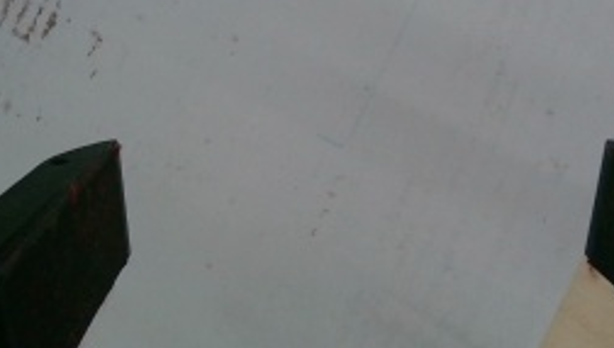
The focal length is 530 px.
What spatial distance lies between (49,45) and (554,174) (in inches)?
11.68

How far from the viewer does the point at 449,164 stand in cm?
26.9

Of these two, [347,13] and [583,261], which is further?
[347,13]

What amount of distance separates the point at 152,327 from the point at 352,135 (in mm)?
149

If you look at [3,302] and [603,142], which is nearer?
[3,302]

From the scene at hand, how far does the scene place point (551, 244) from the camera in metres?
0.257

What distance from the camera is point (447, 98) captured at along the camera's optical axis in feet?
0.894

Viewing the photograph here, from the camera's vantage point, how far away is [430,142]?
0.893 ft

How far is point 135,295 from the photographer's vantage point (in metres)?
0.294

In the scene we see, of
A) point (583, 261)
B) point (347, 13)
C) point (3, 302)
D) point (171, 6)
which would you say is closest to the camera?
point (3, 302)

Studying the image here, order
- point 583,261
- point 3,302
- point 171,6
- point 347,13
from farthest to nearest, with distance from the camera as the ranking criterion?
1. point 171,6
2. point 347,13
3. point 583,261
4. point 3,302

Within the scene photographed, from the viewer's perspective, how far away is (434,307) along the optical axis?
0.265m

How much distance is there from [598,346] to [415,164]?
4.67 inches

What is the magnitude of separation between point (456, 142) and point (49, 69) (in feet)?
0.797

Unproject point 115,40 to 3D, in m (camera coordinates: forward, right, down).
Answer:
(0.311, -0.114, -0.080)

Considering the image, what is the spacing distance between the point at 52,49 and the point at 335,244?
0.209 meters

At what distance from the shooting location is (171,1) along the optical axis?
12.09 inches

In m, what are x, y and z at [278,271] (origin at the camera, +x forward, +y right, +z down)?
(0.281, -0.015, 0.050)

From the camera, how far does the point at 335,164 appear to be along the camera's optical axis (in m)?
0.280

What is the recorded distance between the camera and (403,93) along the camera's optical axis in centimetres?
27.7

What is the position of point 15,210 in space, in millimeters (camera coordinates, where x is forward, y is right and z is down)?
(72, -40, 5)

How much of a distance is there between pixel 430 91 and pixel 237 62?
0.352ft
